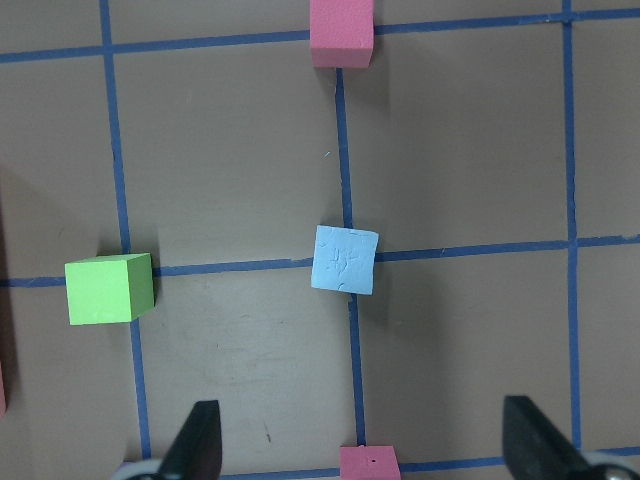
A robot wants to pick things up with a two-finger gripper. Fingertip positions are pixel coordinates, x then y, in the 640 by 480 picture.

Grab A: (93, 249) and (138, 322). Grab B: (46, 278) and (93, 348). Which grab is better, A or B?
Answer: A

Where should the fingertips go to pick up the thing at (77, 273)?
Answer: [[111, 248], [116, 324]]

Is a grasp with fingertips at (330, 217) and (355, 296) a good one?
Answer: Yes

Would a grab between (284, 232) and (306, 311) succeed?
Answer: No

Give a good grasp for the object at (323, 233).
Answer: [[305, 253], [381, 260]]

